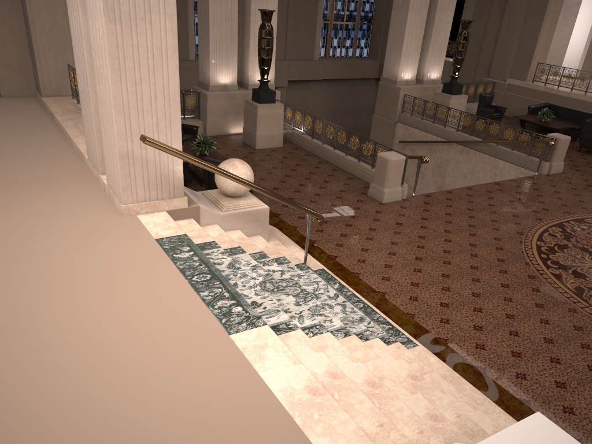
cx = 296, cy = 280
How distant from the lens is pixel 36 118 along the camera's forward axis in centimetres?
879

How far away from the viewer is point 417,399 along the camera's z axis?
13.0 feet

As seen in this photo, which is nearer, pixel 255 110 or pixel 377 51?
pixel 255 110

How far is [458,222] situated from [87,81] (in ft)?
19.8

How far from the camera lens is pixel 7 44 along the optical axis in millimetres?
9598

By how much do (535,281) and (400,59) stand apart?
31.8 feet

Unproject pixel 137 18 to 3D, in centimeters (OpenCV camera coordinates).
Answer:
(-148, -245, 477)

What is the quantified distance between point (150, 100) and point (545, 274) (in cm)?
571

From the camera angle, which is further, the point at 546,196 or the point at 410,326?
the point at 546,196

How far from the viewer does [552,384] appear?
5142 millimetres

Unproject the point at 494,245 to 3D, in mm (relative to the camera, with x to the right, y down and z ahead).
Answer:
(3096, -537, 7940)

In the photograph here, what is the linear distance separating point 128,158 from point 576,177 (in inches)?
399

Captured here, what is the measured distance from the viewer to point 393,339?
5100 mm

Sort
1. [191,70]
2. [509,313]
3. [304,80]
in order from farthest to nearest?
[304,80], [191,70], [509,313]

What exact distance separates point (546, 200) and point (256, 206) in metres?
6.45

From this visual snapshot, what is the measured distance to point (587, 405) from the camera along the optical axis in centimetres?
491

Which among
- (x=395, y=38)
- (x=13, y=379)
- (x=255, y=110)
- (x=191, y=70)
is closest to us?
(x=13, y=379)

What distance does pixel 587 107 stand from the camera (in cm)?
1481

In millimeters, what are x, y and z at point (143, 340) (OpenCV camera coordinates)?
(-1120, 442, 3731)

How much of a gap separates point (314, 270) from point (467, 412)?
2.83 metres

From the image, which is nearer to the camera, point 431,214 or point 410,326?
point 410,326

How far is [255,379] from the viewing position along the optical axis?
11.3ft

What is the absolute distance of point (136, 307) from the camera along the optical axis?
4087 millimetres
